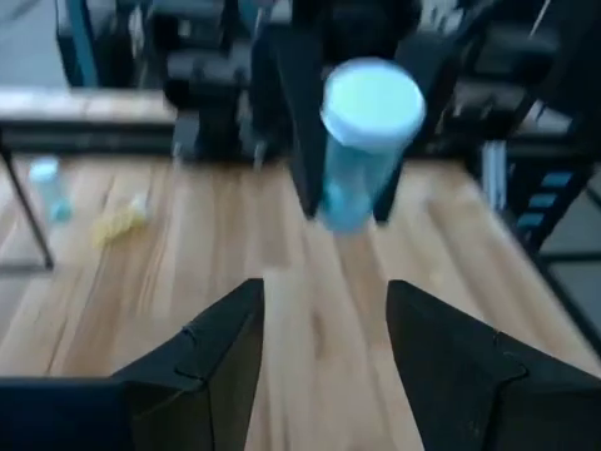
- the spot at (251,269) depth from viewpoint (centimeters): 42.1
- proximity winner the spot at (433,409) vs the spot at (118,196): spot at (433,409)
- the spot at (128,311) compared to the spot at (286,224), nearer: spot at (128,311)
